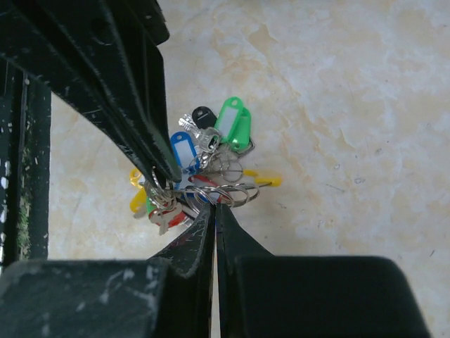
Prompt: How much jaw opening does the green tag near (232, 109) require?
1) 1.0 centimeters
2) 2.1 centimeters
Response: 2

